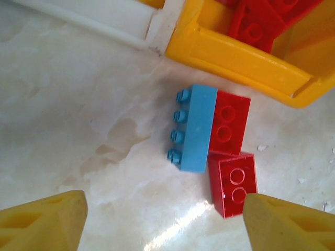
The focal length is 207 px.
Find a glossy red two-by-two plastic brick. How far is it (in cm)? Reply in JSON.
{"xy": [229, 123], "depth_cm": 16.4}
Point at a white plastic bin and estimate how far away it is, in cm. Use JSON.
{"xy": [105, 15], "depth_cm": 13.1}
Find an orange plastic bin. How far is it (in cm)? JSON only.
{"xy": [241, 57], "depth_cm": 14.0}
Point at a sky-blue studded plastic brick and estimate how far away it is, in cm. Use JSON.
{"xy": [198, 128], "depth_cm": 14.9}
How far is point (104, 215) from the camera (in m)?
0.17
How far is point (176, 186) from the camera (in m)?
0.18
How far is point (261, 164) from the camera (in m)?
0.19
